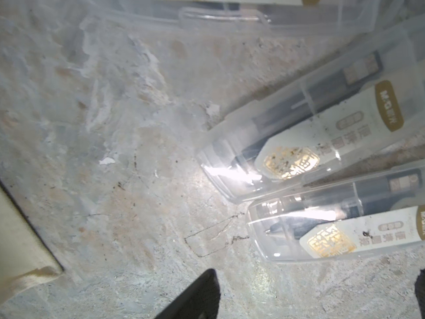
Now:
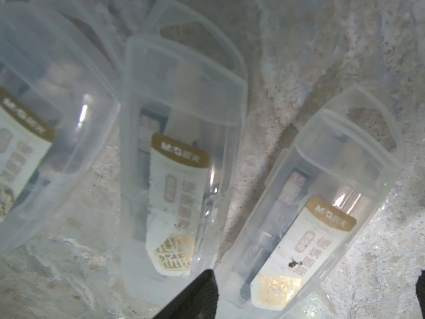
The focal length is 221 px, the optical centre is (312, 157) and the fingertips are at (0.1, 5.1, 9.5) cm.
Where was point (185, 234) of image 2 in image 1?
[315, 156]
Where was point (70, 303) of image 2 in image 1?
[64, 104]
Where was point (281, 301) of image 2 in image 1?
[325, 252]
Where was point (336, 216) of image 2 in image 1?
out of view
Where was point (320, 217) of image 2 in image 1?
[418, 219]
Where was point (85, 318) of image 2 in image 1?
[62, 130]
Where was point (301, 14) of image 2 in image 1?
out of view
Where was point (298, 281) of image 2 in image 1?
[353, 247]
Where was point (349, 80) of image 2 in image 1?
out of view
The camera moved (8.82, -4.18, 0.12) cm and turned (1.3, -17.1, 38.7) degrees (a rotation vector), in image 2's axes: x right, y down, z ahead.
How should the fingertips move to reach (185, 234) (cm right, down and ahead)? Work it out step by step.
Match in image 1: (315, 156)
Lens distortion: small
Corrected for the turn = (315, 156) rotated by (-1.3, 17.1, -38.7) degrees = (378, 137)
Parallax in x = 378 - 185 = 193 px
Pixels from centre = 378 - 312 = 66 px
Depth = (focal length * move right - pixels from centre * move ahead) / parallax = (221 * 8.82 - 66 * 0.12) / 193 = (1949.22 - 7.92) / 193 = 1941.3 / 193 = 10.1 cm
Right of the camera ~ -5.8 cm
Down from the camera ~ 3.3 cm
Offset = (right, down, depth) - fingertips = (-5.8, 3.3, 10.1) - (0.1, 5.1, 9.5) = (-5.9, -1.8, 0.6) cm
Between the fingers? no
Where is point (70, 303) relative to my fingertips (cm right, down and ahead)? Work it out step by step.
Match in image 1: (64, 104)
Lens distortion: small
Corrected for the turn = (64, 104) rotated by (-1.3, 17.1, -38.7) degrees = (192, 231)
Parallax in x = 192 - 70 = 122 px
Pixels from centre = 192 - 312 = -120 px
Depth = (focal length * move right - pixels from centre * move ahead) / parallax = (221 * 8.82 - (-120) * 0.12) / 122 = (1949.22 - (-14.4)) / 122 = 1963.62 / 122 = 16.1 cm
Right of the camera ~ -17.7 cm
Down from the camera ~ 10.0 cm
Offset = (right, down, depth) - fingertips = (-17.7, 10.0, 16.1) - (0.1, 5.1, 9.5) = (-17.8, 4.9, 6.6) cm
Between the fingers? no
